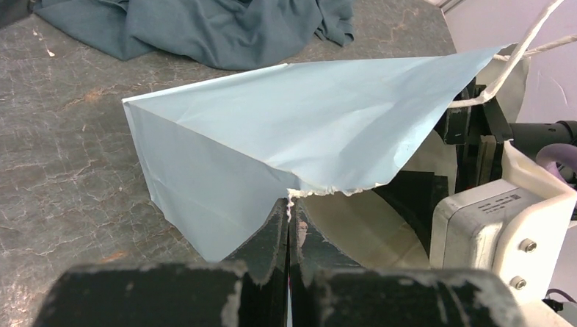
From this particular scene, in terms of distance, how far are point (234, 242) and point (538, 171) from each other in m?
0.16

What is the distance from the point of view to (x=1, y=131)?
0.951 ft

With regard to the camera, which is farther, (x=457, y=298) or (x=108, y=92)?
(x=108, y=92)

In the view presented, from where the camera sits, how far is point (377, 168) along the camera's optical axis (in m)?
0.14

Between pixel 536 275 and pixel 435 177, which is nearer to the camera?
pixel 536 275

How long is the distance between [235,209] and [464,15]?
952 mm

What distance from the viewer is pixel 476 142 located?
18.8 cm

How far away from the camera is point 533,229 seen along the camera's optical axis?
118mm

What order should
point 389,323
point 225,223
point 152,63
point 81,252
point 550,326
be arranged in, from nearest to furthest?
point 389,323, point 550,326, point 225,223, point 81,252, point 152,63

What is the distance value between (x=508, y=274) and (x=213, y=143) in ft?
0.51

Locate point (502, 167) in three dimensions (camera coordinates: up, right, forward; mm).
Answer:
(-2, 107, 156)

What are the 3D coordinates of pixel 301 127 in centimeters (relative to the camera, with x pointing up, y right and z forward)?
(2.0, 0.7, 17.9)

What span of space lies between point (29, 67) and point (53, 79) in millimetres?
21

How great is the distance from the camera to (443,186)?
0.855 ft

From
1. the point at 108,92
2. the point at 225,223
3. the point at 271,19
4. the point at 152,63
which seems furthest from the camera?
the point at 271,19

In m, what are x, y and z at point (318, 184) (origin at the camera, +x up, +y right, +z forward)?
(-0.009, 0.013, 0.137)

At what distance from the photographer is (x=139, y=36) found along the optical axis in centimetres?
35.4

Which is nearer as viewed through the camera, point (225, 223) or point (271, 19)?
point (225, 223)

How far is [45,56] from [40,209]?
0.16 meters

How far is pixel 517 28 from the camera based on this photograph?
0.76 m

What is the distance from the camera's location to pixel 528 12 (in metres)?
0.74

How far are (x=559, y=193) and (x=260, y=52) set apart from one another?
39.0 centimetres

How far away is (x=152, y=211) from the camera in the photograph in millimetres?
335
